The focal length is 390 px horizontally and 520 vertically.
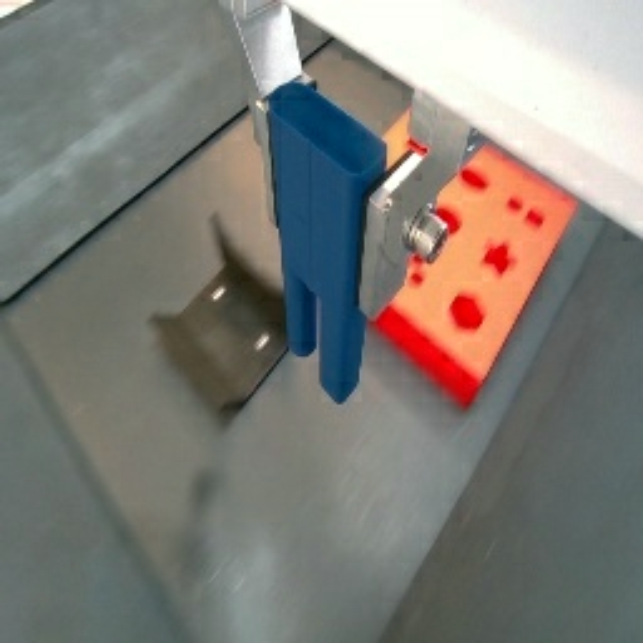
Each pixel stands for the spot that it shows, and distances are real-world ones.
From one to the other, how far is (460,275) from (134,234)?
0.412m

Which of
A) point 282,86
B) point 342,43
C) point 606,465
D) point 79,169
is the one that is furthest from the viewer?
point 342,43

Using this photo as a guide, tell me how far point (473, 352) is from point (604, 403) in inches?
4.30

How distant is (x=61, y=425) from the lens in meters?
0.411

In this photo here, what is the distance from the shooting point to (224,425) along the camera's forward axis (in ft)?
1.335

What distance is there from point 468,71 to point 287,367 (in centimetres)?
37.4

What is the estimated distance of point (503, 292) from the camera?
0.407 meters

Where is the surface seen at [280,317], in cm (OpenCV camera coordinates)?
(-3.7, -0.3, 43.1)

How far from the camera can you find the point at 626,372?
1.111ft

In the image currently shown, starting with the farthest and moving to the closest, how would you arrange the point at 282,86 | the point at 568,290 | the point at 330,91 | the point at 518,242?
the point at 330,91 > the point at 568,290 > the point at 518,242 > the point at 282,86

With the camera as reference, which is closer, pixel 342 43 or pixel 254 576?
pixel 254 576

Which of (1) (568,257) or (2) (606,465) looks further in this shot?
(1) (568,257)

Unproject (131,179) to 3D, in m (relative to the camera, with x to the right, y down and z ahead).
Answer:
(-0.252, -0.147, 0.538)

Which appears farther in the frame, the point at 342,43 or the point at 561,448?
the point at 342,43

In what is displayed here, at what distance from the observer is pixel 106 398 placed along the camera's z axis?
42.3 centimetres

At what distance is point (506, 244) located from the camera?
1.423 feet

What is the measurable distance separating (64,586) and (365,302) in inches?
12.49

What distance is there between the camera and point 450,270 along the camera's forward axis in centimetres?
42.1

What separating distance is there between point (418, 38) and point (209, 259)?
0.450 meters

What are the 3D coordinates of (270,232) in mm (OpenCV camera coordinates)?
(-58, -88, 516)

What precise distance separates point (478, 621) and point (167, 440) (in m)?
0.304

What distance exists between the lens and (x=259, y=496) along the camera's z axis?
0.377 meters

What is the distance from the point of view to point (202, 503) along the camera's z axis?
375mm
